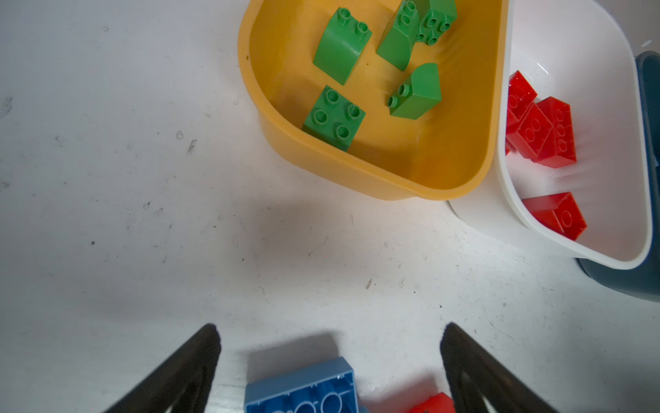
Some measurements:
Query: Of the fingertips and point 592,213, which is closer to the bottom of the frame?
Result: the fingertips
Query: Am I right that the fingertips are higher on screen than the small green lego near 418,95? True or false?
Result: false
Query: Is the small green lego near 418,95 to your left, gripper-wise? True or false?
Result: false
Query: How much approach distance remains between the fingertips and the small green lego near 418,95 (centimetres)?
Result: 13.6 cm
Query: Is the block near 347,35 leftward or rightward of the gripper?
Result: right
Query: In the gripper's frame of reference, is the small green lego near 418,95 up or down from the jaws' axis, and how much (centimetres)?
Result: up 7.5 cm
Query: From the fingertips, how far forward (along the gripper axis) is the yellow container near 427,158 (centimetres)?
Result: 13.1 cm
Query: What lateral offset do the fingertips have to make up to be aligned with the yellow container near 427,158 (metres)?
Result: right 0.087 m
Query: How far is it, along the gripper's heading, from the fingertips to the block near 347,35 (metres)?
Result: 0.148 m
